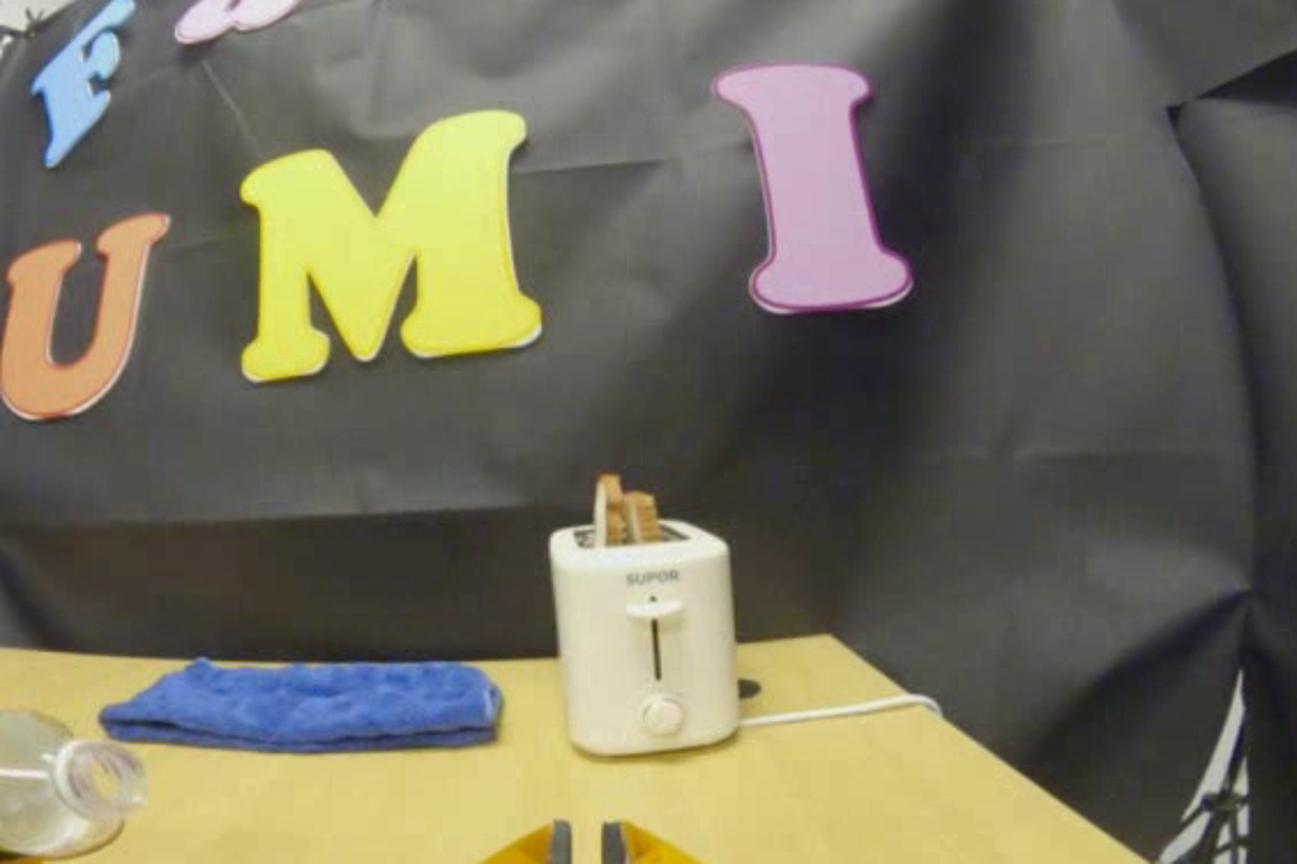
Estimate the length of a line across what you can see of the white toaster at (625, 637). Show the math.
Physical size ≈ 12.4 cm
Endpoints: (558, 643), (732, 630)
Apparent size = √((732 − 558)² + (643 − 630)²) = 174 px
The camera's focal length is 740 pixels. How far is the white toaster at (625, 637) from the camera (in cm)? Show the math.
Depth = focal length × physical size ÷ apparent size = 740 × 12.4 ÷ 174 = 52.7 cm
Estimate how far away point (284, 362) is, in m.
0.755
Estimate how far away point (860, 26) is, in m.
0.639
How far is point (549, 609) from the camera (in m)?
0.749
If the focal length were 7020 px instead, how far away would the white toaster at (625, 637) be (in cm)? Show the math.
Depth = focal length × physical size ÷ apparent size = 7020 × 12.4 ÷ 174 = 500.3 cm
